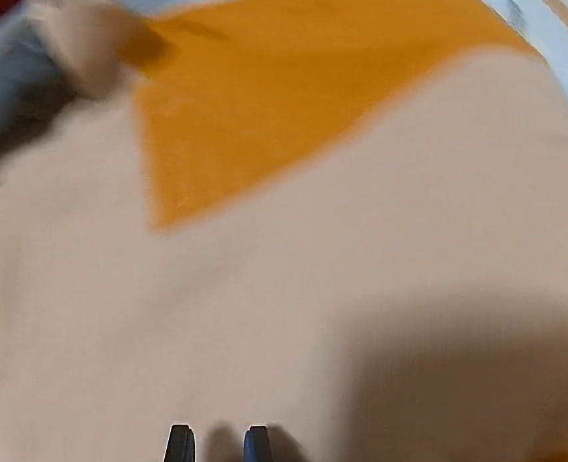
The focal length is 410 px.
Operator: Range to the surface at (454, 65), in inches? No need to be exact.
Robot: About 7 inches from the camera.
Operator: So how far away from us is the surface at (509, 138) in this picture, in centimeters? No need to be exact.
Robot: I'd estimate 16 centimeters.
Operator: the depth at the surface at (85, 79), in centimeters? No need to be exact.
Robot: Roughly 21 centimeters.
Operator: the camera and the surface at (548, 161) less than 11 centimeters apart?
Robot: No.
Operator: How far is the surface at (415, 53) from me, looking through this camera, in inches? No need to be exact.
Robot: It's about 8 inches away.
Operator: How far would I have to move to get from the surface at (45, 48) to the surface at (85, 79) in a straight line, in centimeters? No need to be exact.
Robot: The distance is about 4 centimeters.
